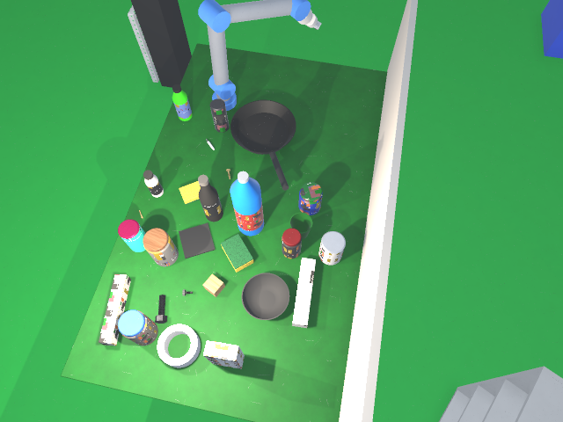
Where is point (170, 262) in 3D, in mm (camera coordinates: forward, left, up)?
(1380, 351, -162)

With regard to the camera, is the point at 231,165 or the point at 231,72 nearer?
the point at 231,165

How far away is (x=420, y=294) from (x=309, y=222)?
113.6cm

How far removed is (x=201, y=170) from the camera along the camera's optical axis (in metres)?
1.562

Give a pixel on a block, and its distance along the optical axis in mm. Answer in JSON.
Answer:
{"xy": [214, 285], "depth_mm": 1331}

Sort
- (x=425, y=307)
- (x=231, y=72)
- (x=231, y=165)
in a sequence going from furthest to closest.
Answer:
(x=425, y=307), (x=231, y=72), (x=231, y=165)

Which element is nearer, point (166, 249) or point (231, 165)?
point (166, 249)

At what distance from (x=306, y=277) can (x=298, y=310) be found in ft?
0.349

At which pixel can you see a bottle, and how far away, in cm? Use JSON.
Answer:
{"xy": [181, 103], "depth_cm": 157.3}

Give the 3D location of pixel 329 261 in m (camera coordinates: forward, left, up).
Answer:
(1.367, -0.150, -0.158)

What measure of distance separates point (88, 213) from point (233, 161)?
4.319 feet

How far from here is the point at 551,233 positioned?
7.917ft

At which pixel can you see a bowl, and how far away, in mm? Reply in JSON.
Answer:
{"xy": [265, 296], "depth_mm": 1352}

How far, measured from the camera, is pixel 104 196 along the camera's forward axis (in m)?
2.541

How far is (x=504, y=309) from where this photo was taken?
222.7cm

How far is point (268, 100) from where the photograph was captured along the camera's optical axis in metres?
1.645

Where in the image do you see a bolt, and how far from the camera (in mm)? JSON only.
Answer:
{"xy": [161, 310], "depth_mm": 1316}

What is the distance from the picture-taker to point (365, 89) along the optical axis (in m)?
1.724

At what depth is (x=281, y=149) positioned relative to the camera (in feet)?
5.253

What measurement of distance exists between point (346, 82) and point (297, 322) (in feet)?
3.210

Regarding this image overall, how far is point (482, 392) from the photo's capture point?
180.8 cm
